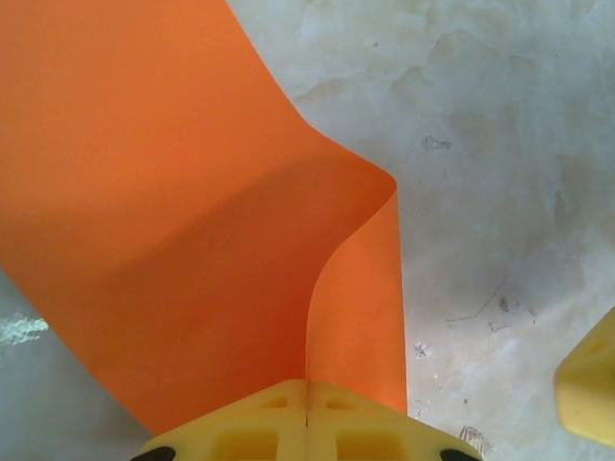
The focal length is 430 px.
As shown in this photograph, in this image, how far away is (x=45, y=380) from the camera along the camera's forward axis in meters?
0.10

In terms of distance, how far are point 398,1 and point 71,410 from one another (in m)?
0.18

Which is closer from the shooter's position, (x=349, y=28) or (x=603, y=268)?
(x=349, y=28)

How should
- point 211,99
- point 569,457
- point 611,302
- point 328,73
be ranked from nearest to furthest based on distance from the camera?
point 211,99 < point 328,73 < point 569,457 < point 611,302

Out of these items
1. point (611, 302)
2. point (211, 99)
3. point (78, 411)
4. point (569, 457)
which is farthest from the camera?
point (611, 302)

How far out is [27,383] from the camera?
0.340 ft

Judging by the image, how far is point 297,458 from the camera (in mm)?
60

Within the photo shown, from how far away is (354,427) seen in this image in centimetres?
6.9

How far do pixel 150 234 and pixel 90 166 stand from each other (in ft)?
0.08

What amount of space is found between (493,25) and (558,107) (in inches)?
1.99

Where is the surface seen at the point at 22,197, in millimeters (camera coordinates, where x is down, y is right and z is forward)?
(-8, -71, 106)

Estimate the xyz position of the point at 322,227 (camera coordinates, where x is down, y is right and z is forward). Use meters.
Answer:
(-0.001, 0.005, 0.142)

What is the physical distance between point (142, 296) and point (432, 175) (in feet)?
0.37

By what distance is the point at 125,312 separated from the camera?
0.371 feet

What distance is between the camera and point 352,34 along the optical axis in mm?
159

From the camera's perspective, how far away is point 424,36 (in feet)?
0.57

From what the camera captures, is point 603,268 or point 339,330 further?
point 603,268

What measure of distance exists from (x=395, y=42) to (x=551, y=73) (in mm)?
90

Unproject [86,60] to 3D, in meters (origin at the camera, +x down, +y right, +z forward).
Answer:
(-0.046, -0.060, 0.116)

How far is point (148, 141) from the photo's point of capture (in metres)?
0.12

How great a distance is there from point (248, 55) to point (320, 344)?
3.75 inches

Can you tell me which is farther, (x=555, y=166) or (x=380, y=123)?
(x=555, y=166)

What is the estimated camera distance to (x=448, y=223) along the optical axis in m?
0.17
